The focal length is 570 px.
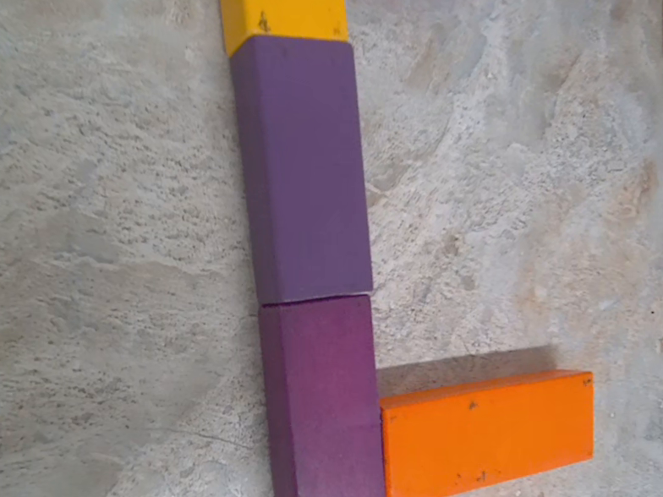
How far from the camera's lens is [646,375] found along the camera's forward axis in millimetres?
236

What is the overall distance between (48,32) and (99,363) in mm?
70

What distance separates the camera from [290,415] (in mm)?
138

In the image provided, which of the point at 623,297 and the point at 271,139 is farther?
the point at 623,297

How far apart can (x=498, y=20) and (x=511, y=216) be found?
0.190 feet

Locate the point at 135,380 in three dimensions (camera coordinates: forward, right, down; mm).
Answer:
(130, -48, 30)

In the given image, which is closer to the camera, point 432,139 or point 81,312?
point 81,312

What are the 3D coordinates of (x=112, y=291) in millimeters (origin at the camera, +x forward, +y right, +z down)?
(130, -53, 10)

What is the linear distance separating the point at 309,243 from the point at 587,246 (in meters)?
0.124

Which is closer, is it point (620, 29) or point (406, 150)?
point (406, 150)

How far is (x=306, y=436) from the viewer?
13.9cm

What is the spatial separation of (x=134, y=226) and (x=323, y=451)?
0.233ft

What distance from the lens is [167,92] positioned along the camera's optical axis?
0.468 feet

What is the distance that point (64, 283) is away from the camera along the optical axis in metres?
0.124

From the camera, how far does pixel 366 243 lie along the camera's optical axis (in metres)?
0.153

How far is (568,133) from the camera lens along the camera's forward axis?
21.9 centimetres

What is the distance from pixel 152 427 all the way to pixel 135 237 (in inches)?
1.72

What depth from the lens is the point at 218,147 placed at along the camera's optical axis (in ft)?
0.486

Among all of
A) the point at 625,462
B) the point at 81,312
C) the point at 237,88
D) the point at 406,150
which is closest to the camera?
the point at 81,312

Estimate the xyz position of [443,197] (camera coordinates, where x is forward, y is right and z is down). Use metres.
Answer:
(0.187, 0.033, -0.013)

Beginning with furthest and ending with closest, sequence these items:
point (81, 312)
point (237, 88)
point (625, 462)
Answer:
point (625, 462) → point (237, 88) → point (81, 312)

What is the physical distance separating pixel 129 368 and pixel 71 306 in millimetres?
19

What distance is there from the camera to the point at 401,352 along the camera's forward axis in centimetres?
17.4
